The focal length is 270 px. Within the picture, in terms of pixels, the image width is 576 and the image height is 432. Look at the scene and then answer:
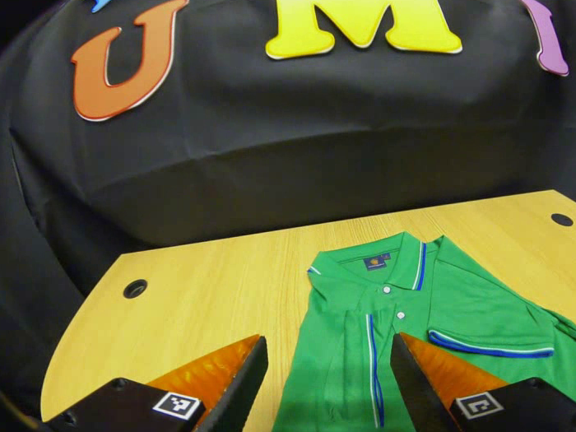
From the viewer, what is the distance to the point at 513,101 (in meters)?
0.314

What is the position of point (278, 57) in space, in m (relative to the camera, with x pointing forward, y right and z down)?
(0.349, -0.028, -0.288)

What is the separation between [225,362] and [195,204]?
0.409m

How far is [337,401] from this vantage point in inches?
6.30

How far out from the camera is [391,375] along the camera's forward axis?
0.176 m

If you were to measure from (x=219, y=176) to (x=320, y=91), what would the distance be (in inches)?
9.10

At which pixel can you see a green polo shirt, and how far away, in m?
[450, 305], 0.226 m

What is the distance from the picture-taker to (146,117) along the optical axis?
0.402m

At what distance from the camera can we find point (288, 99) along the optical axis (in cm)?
37.7

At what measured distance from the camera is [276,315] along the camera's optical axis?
0.938 ft

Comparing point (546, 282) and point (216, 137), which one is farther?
point (216, 137)

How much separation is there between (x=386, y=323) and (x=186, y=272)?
326 mm

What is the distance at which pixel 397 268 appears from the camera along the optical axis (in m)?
0.303

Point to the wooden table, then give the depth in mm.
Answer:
(203, 305), 327 mm

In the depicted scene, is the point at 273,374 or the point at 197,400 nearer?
the point at 197,400

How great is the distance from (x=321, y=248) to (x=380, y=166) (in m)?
0.186

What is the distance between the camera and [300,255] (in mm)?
390

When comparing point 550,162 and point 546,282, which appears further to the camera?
point 550,162

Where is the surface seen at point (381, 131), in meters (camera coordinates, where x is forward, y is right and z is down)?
(0.386, 0.145, -0.159)
